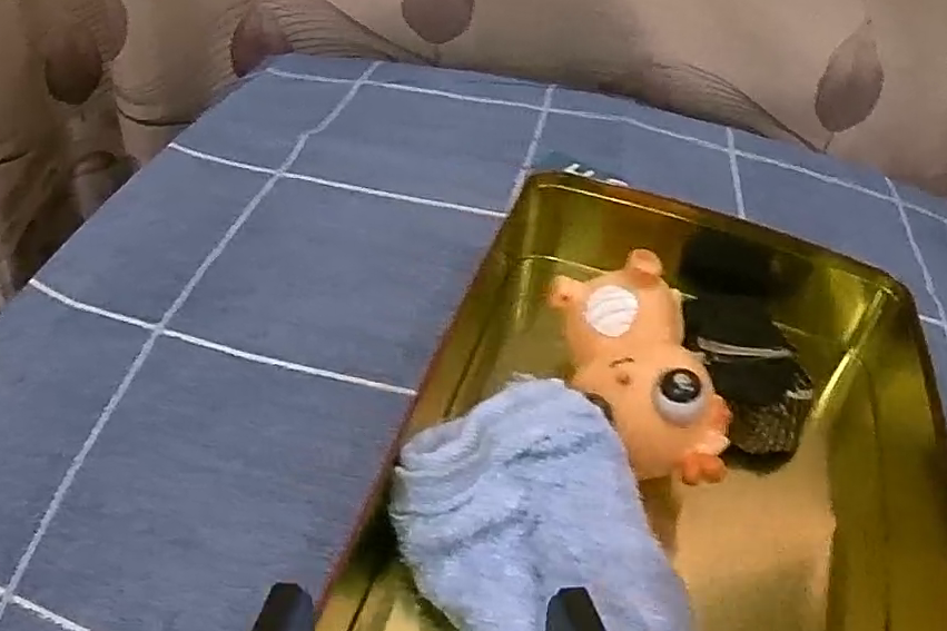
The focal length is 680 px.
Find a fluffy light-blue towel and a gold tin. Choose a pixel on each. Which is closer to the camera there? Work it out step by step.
Fluffy light-blue towel: at (516, 502), depth ≈ 18.4 cm
Gold tin: at (826, 567), depth ≈ 21.1 cm
Depths: 18.4 < 21.1
Closer to the camera: fluffy light-blue towel
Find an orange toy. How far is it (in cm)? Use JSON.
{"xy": [621, 321], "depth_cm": 22.3}
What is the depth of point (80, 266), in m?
0.28
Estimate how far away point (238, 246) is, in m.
0.30
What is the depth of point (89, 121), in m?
0.55
